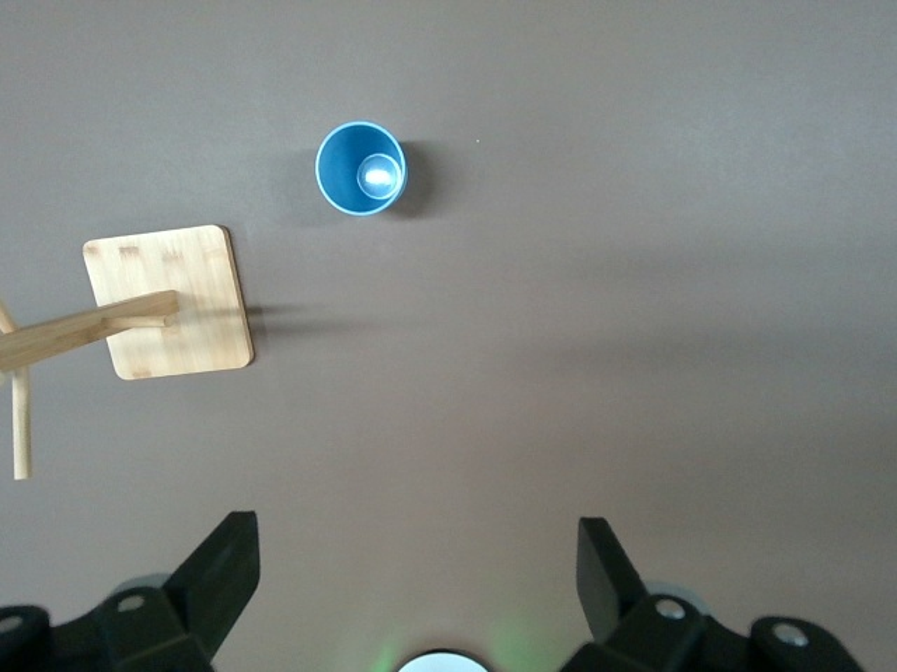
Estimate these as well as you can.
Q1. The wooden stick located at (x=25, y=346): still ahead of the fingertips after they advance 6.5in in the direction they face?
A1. yep

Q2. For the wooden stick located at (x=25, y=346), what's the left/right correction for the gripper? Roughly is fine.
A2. My estimate is 0.30m left.

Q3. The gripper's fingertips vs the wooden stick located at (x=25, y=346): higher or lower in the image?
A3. The gripper's fingertips are lower in the image.

